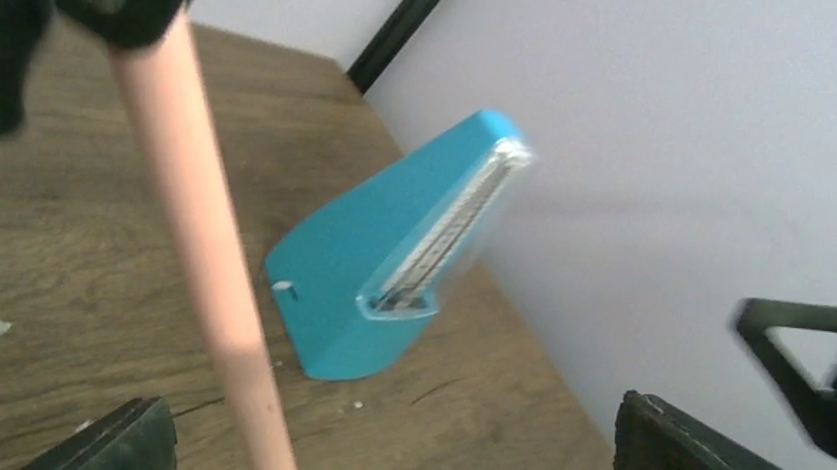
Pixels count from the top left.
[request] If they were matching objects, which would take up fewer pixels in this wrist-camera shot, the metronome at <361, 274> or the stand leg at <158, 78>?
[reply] the metronome
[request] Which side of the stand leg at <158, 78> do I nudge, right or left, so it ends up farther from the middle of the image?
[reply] right
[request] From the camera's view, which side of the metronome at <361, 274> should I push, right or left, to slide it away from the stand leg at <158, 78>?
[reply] left
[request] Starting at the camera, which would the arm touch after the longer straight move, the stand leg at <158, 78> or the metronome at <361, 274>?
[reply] the metronome
